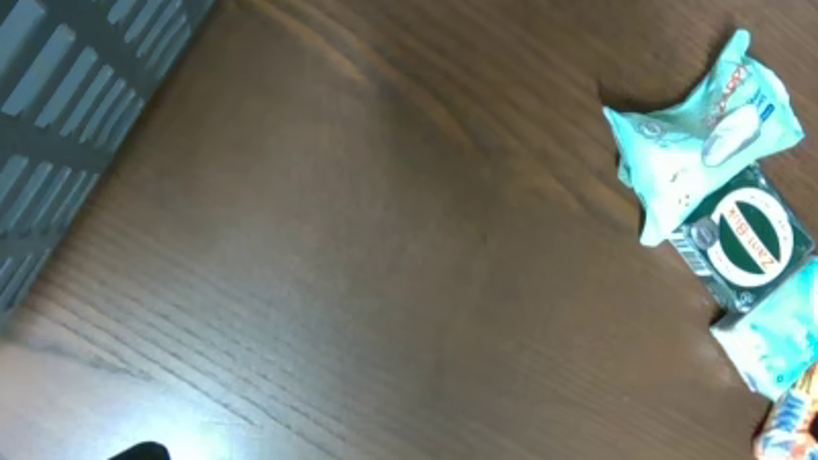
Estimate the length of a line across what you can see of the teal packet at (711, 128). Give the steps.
Real span: about 10.5 cm
Opposite edges: (623, 180), (784, 87)
Apparent span = sqrt((784 - 623)^2 + (180 - 87)^2) = 186 px
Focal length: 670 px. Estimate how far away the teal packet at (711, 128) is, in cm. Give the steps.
Depth = focal length * real span / apparent span = 670 * 10.5 / 186 = 37.8 cm
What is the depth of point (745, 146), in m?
0.36
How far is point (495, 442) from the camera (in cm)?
36.6
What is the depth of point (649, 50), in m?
0.39
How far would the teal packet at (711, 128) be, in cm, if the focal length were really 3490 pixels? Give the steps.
Depth = focal length * real span / apparent span = 3490 * 10.5 / 186 = 197.0 cm
